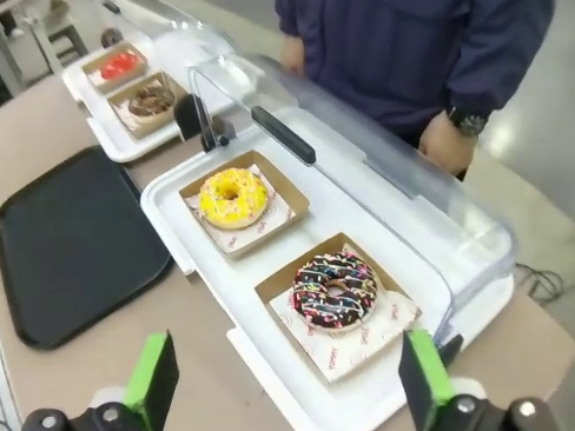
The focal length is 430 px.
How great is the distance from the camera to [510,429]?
0.272ft

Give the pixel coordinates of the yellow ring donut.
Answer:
(233, 198)

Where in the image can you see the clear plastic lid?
[365, 171]

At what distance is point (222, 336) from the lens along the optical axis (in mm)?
476

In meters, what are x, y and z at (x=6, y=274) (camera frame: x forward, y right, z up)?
(0.559, -0.439, -0.095)

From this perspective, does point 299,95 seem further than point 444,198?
Yes

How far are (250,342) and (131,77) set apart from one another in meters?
0.65

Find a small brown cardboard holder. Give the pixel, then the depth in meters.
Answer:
[273, 285], 0.485 meters

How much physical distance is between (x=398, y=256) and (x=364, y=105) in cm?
29.1

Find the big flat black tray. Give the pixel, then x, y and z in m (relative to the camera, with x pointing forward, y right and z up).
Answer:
(71, 241), at (0.591, -0.330, -0.042)

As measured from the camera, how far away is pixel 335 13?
60.1 cm

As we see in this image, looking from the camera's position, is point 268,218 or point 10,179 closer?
point 268,218

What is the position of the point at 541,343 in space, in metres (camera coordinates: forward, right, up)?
(0.415, 0.294, -0.148)

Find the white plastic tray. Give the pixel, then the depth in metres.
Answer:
(218,283), 0.513 metres

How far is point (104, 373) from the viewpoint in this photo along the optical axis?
455 mm

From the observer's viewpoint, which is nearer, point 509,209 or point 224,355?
point 224,355

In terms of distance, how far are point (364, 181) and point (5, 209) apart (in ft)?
2.13

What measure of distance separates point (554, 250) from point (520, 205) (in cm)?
24.2

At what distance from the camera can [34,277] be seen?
1.825 ft

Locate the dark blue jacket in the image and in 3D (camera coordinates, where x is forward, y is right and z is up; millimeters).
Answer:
[424, 0], at (509, 190, 292)

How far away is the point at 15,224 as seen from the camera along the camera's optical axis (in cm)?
63.1

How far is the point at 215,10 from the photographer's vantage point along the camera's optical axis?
9.597 ft

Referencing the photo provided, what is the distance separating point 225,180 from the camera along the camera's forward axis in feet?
1.89
